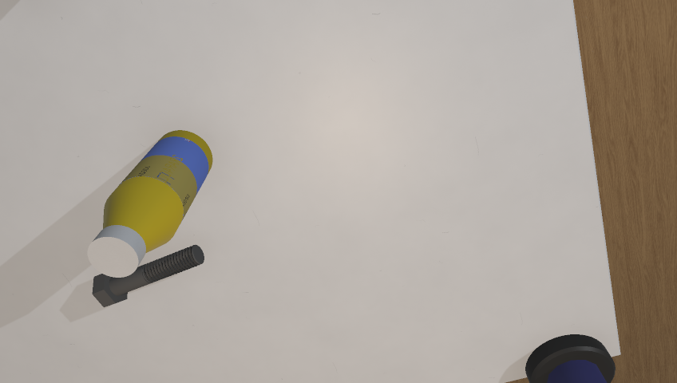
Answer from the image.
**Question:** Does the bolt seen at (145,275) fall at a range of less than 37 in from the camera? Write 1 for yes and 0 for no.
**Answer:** 1

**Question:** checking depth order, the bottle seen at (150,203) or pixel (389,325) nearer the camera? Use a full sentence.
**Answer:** Depth-wise, of the bottle seen at (150,203) and pixel (389,325), the nearer is the bottle seen at (150,203).

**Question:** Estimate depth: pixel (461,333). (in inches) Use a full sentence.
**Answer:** The distance between the lens and pixel (461,333) is 20.4 in.

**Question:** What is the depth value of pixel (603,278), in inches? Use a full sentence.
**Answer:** The z-distance from the camera to pixel (603,278) is 19.0 in.

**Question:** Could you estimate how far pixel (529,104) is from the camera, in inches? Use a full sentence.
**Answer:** Relative to the camera, pixel (529,104) sits at a depth of 15.7 in.

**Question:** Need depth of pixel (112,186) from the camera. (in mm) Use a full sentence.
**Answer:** From where the picture was taken, pixel (112,186) is about 435 mm away.

